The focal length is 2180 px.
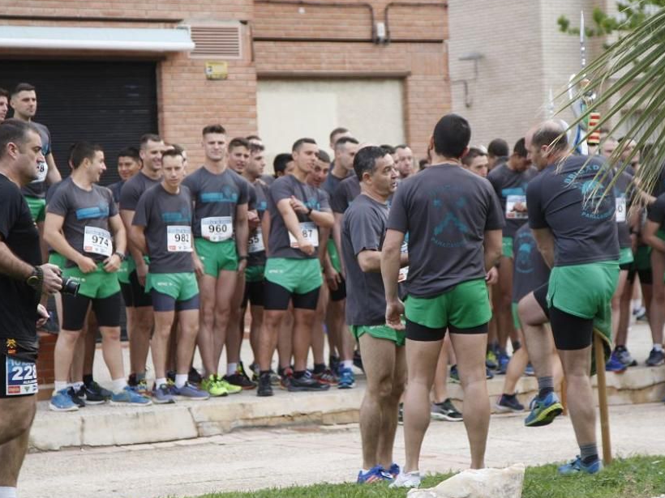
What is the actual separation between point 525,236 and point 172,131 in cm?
881

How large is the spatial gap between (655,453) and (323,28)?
594 inches

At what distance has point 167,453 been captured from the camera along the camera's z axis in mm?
16991

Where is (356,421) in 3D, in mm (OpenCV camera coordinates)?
(216, 1557, 19648)

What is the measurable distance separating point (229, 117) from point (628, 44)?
58.5ft

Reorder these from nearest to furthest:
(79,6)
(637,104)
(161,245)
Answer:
(637,104) → (161,245) → (79,6)

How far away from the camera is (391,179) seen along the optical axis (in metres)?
13.7

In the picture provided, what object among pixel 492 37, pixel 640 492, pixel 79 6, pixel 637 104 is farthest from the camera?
pixel 492 37

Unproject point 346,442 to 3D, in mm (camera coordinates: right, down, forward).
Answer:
(116, 1578, 17745)

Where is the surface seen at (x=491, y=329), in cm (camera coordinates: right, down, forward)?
(162, 83, 2220)

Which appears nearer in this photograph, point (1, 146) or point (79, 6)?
point (1, 146)

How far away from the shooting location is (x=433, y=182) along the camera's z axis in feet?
40.6

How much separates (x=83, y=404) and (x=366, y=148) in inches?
219

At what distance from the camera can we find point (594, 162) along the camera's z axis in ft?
46.2

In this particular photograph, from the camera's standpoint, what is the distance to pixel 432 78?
31.4m

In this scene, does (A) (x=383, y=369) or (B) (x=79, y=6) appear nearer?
(A) (x=383, y=369)

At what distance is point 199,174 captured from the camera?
1975 cm

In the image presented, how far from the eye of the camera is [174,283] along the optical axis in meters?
18.7

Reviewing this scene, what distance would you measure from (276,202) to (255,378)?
1844 mm

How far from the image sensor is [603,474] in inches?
507

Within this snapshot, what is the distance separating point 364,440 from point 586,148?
447 cm

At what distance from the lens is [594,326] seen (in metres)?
13.4

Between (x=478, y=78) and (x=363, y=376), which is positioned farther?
(x=478, y=78)
